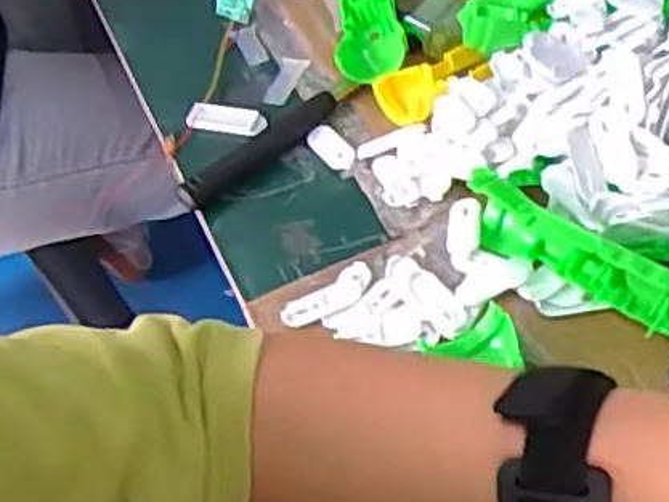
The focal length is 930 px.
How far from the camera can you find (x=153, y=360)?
13.17 inches

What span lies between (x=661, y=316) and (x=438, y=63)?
0.872 ft

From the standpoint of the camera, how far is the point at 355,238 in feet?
2.00

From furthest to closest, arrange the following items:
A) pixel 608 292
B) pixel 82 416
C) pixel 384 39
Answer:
pixel 384 39, pixel 608 292, pixel 82 416

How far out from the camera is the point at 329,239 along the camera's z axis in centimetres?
61.2

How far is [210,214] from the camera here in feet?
2.10

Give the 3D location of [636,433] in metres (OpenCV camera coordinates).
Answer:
(0.092, 0.055, 0.277)

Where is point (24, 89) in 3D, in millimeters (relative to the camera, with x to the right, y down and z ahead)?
(-334, -175, 1026)

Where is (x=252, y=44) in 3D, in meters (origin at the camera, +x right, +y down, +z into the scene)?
(-0.068, -0.174, 0.788)

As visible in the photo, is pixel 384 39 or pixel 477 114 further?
pixel 384 39

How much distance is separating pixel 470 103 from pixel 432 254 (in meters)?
0.11

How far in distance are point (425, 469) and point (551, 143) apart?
29.3cm

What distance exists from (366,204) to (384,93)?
0.304ft

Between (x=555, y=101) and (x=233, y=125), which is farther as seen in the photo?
(x=233, y=125)

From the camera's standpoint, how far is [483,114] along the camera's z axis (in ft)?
1.96

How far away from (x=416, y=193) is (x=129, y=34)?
1.904 ft

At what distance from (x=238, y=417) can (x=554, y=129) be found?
32.0 centimetres

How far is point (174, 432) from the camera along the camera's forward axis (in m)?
0.32

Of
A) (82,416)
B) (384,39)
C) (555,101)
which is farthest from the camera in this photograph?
(384,39)

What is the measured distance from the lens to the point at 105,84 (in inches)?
41.33

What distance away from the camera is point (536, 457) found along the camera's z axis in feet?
0.93

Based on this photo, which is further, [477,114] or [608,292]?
[477,114]

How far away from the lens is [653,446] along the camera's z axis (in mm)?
272
